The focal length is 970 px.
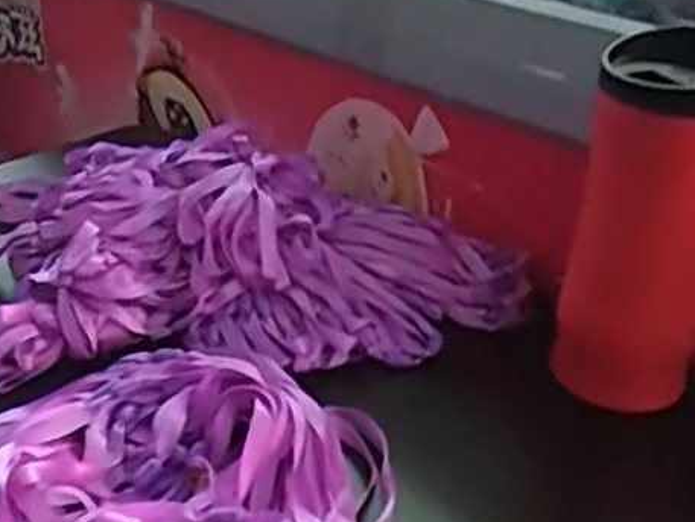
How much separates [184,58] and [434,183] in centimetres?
30.3

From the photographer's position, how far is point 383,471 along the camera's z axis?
47.9cm

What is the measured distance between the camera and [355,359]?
1.882ft

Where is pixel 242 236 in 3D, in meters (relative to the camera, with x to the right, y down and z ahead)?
(-0.065, -0.015, 0.597)

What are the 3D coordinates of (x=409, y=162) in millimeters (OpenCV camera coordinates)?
(46, -73, 724)

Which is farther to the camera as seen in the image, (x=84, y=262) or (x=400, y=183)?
(x=400, y=183)

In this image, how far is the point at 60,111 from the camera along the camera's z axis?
1.105 metres

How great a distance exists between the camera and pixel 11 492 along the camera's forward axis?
0.409 meters

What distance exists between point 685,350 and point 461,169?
0.220 meters

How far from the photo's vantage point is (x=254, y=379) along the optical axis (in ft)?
1.559

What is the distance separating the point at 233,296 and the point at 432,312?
4.97 inches

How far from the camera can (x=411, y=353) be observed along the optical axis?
1.859 ft

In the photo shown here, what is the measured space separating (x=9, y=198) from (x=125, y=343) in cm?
26.4

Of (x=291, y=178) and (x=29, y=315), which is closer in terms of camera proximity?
(x=29, y=315)

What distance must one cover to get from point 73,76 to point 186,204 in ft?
1.870

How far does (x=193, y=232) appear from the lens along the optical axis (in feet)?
1.976

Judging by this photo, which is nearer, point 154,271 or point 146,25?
point 154,271

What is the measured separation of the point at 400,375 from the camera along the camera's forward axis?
0.591 metres

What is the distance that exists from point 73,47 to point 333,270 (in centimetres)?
59.5

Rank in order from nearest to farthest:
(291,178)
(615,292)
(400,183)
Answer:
(615,292) → (291,178) → (400,183)

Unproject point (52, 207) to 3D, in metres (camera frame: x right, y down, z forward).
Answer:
(-0.202, -0.037, 0.654)

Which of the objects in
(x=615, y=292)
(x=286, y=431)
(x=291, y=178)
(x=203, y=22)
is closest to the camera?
(x=286, y=431)

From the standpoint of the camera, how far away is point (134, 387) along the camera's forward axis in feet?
1.646
